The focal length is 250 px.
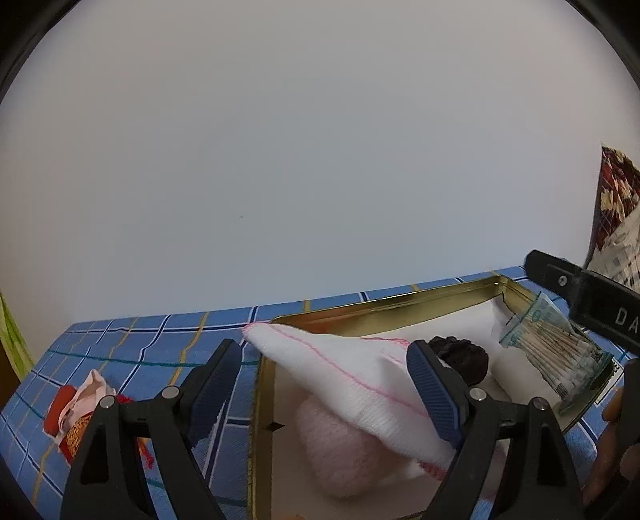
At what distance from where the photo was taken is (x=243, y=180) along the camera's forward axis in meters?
0.291

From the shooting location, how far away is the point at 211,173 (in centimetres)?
28.2

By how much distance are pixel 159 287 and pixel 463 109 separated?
553 millimetres

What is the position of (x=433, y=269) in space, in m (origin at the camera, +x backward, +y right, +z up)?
(-0.361, 0.178, 0.009)

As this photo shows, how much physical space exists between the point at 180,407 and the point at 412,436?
0.106 meters

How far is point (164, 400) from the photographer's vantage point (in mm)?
63

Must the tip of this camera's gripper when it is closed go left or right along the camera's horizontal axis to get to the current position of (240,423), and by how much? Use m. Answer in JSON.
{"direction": "left", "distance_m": 0.071}

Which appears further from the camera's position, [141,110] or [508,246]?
[508,246]

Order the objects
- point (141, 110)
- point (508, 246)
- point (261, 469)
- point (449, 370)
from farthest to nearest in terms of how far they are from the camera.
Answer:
point (508, 246), point (141, 110), point (261, 469), point (449, 370)

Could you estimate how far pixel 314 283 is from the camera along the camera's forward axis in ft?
1.177

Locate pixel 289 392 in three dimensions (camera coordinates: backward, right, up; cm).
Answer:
(-19.1, -2.7, -9.9)

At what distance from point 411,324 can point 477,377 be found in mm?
103

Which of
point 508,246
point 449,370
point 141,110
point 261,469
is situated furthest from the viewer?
point 508,246

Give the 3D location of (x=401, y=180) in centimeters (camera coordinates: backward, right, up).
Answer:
(-30.0, 10.9, 12.7)

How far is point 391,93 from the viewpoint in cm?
24.4

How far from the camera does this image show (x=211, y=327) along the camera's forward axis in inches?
12.52

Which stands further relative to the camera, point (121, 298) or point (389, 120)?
point (121, 298)

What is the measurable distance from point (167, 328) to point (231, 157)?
0.269m

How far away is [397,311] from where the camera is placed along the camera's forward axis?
0.816 ft

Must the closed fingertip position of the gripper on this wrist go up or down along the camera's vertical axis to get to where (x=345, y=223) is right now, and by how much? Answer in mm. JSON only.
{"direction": "up", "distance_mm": 105}

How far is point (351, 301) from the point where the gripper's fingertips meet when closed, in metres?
0.222

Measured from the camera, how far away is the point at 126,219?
11.62 inches

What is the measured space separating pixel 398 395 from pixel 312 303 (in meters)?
0.248

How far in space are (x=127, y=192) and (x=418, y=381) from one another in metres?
0.428

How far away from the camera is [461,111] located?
0.250m

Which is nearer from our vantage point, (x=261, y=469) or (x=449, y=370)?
(x=449, y=370)

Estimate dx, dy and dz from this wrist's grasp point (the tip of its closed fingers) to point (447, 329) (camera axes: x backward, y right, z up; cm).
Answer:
(-10.8, 13.9, -2.5)
